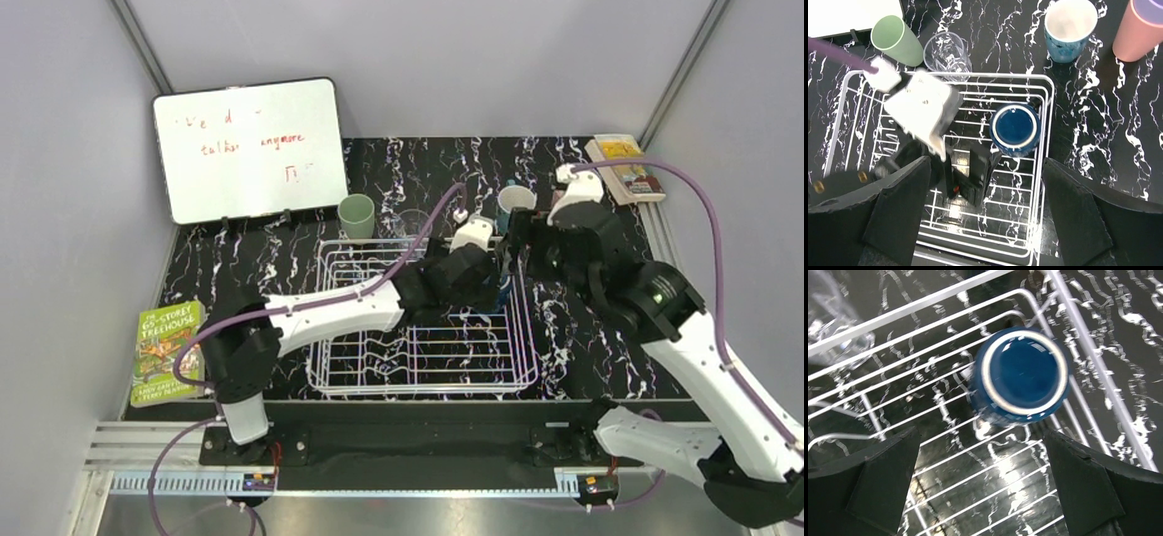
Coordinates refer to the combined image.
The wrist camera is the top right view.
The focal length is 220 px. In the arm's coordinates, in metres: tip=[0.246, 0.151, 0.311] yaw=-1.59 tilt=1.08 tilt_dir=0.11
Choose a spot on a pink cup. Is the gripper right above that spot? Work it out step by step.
Pink cup: at (1141, 27)
Going straight down, the gripper lands at: (1023, 173)
Error right in the picture ≈ 0.190 m
Error up in the picture ≈ 0.206 m
Picture right, in the arm's axes = (cos(yaw), sin(yaw)) = (cos(-1.59), sin(-1.59)) = (-0.019, -1.000)
Picture up, in the arm's axes = (-sin(yaw), cos(yaw)) = (1.000, -0.019)
Move = error right × picture right + error up × picture up = 0.190 × (-0.019, -1.000) + 0.206 × (1.000, -0.019) = (0.202, -0.194) m
Target = tip + move = (0.246, 0.151) + (0.202, -0.194) = (0.448, -0.043) m
Length of the move = √(0.202² + (-0.194)²) = 0.280 m
Lined up (within 0.02 m)? 0.280 ≥ 0.02, so no
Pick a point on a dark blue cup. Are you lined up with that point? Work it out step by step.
Dark blue cup: at (1014, 128)
Going straight down, the gripper lands at: (1023, 173)
Error right in the picture ≈ -0.003 m
Error up in the picture ≈ 0.068 m
Picture right, in the arm's axes = (cos(yaw), sin(yaw)) = (cos(-1.59), sin(-1.59)) = (-0.019, -1.000)
Picture up, in the arm's axes = (-sin(yaw), cos(yaw)) = (1.000, -0.019)
Move = error right × picture right + error up × picture up = -0.003 × (-0.019, -1.000) + 0.068 × (1.000, -0.019) = (0.068, 0.002) m
Target = tip + move = (0.246, 0.151) + (0.068, 0.002) = (0.314, 0.153) m
Length of the move = √(0.068² + 0.002²) = 0.068 m
Lined up (within 0.02 m)? 0.068 ≥ 0.02, so no
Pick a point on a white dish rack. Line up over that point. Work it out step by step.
White dish rack: at (1051, 111)
Going straight down, the gripper lands at: (1023, 173)
Error right in the picture ≈ 0.058 m
Error up in the picture ≈ 0.109 m
Picture right, in the arm's axes = (cos(yaw), sin(yaw)) = (cos(-1.59), sin(-1.59)) = (-0.019, -1.000)
Picture up, in the arm's axes = (-sin(yaw), cos(yaw)) = (1.000, -0.019)
Move = error right × picture right + error up × picture up = 0.058 × (-0.019, -1.000) + 0.109 × (1.000, -0.019) = (0.108, -0.060) m
Target = tip + move = (0.246, 0.151) + (0.108, -0.060) = (0.354, 0.091) m
Length of the move = √(0.108² + (-0.060)²) = 0.124 m
Already lined up (within 0.02 m)? 0.124 ≥ 0.02, so no
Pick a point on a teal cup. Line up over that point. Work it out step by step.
Teal cup: at (1070, 25)
Going straight down, the gripper lands at: (1023, 173)
Error right in the picture ≈ 0.100 m
Error up in the picture ≈ 0.261 m
Picture right, in the arm's axes = (cos(yaw), sin(yaw)) = (cos(-1.59), sin(-1.59)) = (-0.019, -1.000)
Picture up, in the arm's axes = (-sin(yaw), cos(yaw)) = (1.000, -0.019)
Move = error right × picture right + error up × picture up = 0.100 × (-0.019, -1.000) + 0.261 × (1.000, -0.019) = (0.259, -0.105) m
Target = tip + move = (0.246, 0.151) + (0.259, -0.105) = (0.505, 0.046) m
Length of the move = √(0.259² + (-0.105)²) = 0.279 m
Already lined up (within 0.02 m)? 0.279 ≥ 0.02, so no
